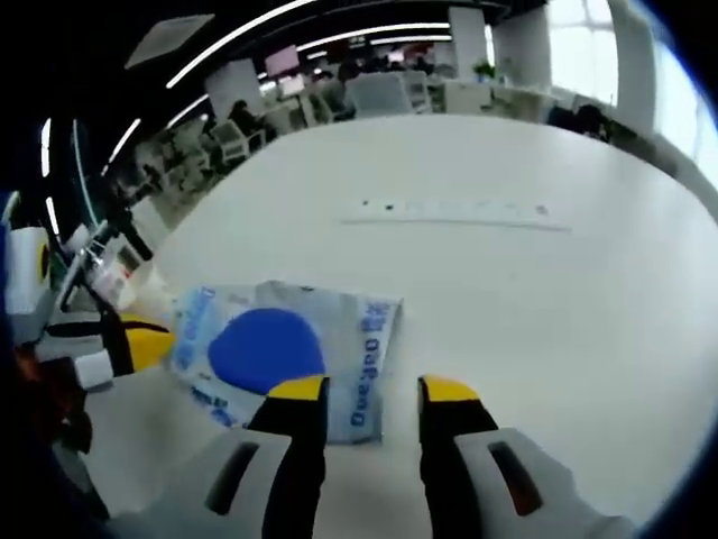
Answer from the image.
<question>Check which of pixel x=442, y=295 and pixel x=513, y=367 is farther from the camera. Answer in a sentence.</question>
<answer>Depth comparison of pixel x=442, y=295 and pixel x=513, y=367: the farther is pixel x=442, y=295.</answer>
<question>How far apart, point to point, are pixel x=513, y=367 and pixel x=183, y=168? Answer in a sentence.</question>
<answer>Pixel x=183, y=168 lies at a distance from pixel x=513, y=367 of about 4620 mm.</answer>
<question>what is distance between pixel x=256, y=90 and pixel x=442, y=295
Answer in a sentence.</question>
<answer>The vector from pixel x=256, y=90 to pixel x=442, y=295 has a length of 4821 mm.</answer>
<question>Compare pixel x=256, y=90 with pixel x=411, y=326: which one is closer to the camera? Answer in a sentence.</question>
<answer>Looking at pixel x=256, y=90 and pixel x=411, y=326, the camera sits closer to pixel x=411, y=326.</answer>
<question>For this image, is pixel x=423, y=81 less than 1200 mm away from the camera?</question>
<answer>no</answer>
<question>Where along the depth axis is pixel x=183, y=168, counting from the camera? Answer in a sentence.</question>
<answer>The depth of pixel x=183, y=168 is 2821 mm.</answer>
